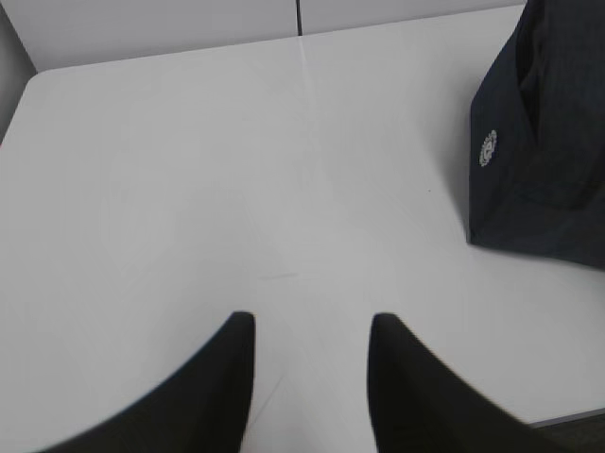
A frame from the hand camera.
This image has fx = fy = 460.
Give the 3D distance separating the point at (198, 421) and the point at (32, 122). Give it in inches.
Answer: 21.6 in
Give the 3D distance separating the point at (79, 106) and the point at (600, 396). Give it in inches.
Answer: 21.9 in
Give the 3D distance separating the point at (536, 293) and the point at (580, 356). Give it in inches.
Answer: 2.0 in
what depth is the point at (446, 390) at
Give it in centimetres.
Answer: 8.1 cm
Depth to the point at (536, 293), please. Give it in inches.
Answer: 13.7 in
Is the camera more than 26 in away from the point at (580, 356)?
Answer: No
